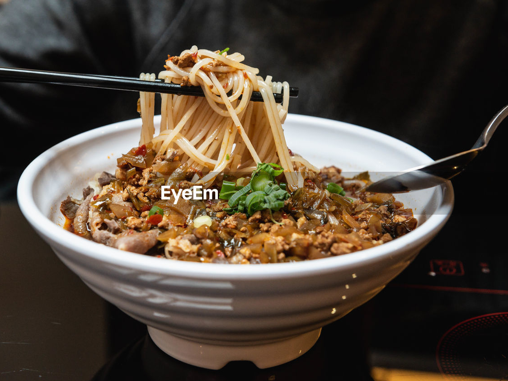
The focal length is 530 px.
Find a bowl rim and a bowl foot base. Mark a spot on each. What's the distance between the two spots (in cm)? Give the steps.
Bowl rim: at (222, 270), depth ≈ 22.7 cm
Bowl foot base: at (233, 351), depth ≈ 28.8 cm
Offset across the image ≈ 5.4 cm
Depth offset = 28.8 - 22.7 = 6.1 cm
Straight-line distance = √(offset across the image² + depth offset²) = √(5.4² + 6.1²) = 8.1 cm
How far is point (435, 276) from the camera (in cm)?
39.6
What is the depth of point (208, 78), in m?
0.35
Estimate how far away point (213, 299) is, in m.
0.24
